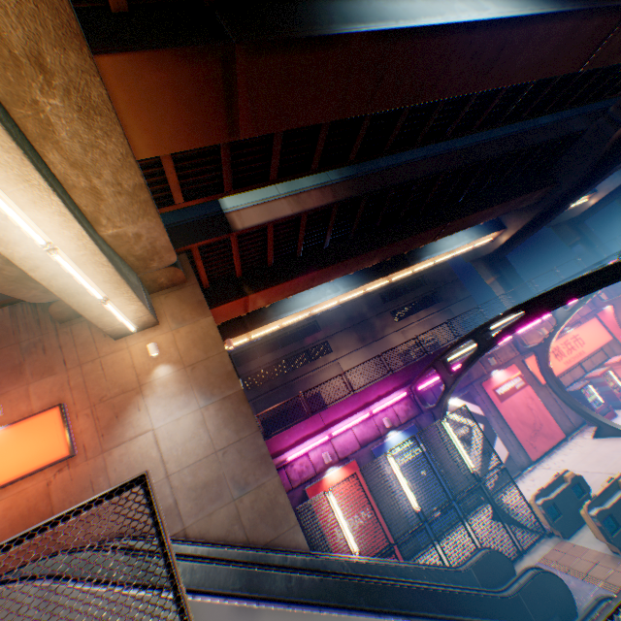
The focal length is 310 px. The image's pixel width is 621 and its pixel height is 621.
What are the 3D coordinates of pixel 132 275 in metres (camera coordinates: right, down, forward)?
(-5.54, -1.10, 9.66)

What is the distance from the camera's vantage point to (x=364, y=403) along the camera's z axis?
15617 mm

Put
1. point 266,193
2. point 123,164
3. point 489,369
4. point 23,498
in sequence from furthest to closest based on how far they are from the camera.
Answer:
point 489,369, point 266,193, point 23,498, point 123,164

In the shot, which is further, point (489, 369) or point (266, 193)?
point (489, 369)

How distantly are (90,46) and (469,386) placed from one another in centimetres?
1901

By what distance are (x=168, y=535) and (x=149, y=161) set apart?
32.2 feet

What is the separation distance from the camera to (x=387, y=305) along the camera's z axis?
4212 cm

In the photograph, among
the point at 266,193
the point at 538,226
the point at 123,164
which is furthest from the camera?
the point at 538,226

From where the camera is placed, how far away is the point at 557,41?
10.1 metres

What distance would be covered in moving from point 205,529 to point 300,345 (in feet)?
94.9

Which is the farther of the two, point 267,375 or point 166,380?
point 267,375

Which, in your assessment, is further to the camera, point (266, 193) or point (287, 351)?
point (287, 351)

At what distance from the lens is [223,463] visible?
9.88 metres

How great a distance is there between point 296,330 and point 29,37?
36236 millimetres

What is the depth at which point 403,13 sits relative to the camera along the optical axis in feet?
24.8

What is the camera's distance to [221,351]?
444 inches

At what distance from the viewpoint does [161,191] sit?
408 inches

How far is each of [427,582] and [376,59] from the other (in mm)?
13013

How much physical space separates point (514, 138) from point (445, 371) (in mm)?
16709

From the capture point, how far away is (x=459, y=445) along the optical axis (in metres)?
11.3

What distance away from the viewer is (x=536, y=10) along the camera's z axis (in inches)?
349

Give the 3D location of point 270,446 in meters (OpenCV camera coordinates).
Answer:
(-1.84, 6.22, 14.16)

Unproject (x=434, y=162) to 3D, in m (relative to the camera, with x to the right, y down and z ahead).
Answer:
(6.91, -8.27, 17.34)
